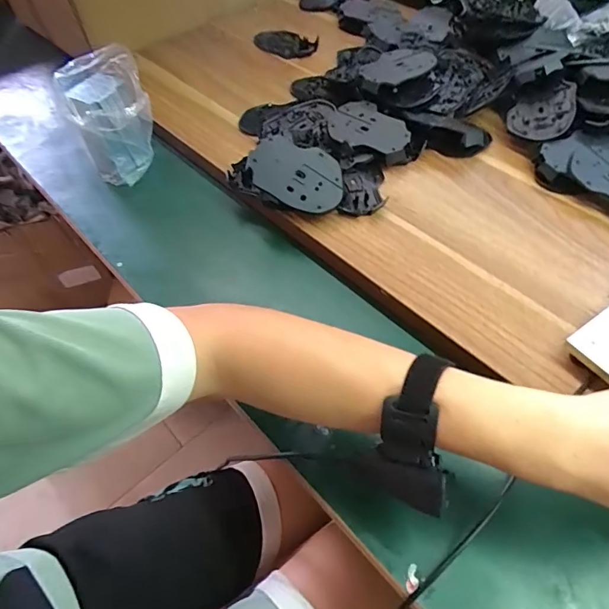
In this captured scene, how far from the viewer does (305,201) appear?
1.655 feet

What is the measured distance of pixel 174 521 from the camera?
52.9 centimetres

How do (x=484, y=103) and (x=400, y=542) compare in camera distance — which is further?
(x=484, y=103)

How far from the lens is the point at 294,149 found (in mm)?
505

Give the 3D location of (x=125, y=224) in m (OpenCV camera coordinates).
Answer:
(-0.223, -0.100, 0.572)

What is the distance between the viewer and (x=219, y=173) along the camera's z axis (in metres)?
0.56

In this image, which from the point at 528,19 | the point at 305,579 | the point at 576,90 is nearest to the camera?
the point at 305,579

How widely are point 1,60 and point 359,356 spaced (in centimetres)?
98.2

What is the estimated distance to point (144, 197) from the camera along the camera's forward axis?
595 millimetres

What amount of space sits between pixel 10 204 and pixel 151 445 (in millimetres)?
651

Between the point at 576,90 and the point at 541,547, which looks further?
the point at 576,90

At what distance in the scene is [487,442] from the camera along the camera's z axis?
283 millimetres

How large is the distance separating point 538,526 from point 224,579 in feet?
1.09

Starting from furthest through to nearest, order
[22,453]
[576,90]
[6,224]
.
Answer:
[6,224] > [576,90] > [22,453]

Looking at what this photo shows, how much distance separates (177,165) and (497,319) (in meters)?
0.44

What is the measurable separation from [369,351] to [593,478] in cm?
15.1

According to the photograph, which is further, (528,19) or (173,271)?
(528,19)

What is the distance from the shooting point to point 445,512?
1.213 ft

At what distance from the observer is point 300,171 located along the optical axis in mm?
500

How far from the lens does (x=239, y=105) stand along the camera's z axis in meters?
0.68

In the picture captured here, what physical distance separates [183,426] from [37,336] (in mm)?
958

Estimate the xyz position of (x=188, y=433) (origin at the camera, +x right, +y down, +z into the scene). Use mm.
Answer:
(-289, 320, 1146)

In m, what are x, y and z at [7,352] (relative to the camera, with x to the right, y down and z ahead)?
(-0.156, 0.025, 0.242)
